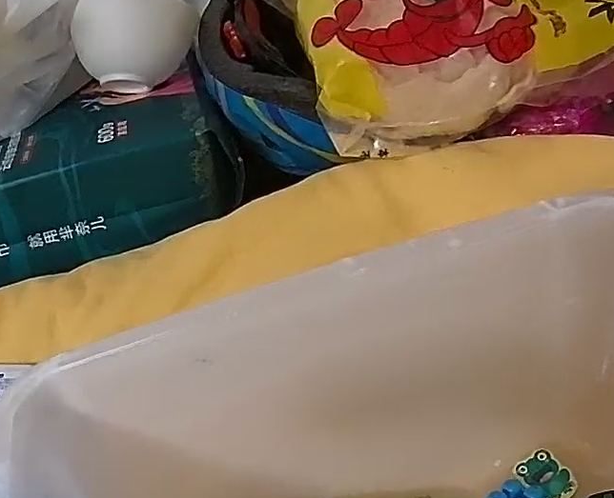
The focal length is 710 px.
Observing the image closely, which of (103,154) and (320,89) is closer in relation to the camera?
(320,89)

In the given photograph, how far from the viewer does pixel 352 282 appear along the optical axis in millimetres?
250

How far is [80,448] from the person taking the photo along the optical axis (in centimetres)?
24.3

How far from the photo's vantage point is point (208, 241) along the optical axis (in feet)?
1.417

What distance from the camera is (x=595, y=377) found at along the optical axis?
0.304 metres

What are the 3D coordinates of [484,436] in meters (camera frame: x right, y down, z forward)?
(0.082, 0.081, 0.308)

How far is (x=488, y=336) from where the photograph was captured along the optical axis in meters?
0.279

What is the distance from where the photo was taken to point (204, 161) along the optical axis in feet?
1.565

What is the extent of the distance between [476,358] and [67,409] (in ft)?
0.529

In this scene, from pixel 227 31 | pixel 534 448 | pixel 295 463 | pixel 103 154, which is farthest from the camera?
pixel 227 31

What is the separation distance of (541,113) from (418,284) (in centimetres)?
24.4

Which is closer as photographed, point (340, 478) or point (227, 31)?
point (340, 478)

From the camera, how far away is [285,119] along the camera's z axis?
0.472 metres

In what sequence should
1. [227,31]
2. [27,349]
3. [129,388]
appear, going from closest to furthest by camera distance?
[129,388] → [27,349] → [227,31]

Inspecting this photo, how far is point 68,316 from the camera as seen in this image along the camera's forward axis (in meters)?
0.408

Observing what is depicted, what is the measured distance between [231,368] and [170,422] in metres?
0.032

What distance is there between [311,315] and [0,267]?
319 millimetres

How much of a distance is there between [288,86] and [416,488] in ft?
0.871

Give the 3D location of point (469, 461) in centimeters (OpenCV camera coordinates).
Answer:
(7.7, 9.5, 31.4)

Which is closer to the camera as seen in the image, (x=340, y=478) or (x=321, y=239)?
(x=340, y=478)

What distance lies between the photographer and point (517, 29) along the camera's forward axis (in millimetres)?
394

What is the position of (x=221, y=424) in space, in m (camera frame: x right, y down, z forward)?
(-0.032, 0.067, 0.264)

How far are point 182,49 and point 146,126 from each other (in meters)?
0.080
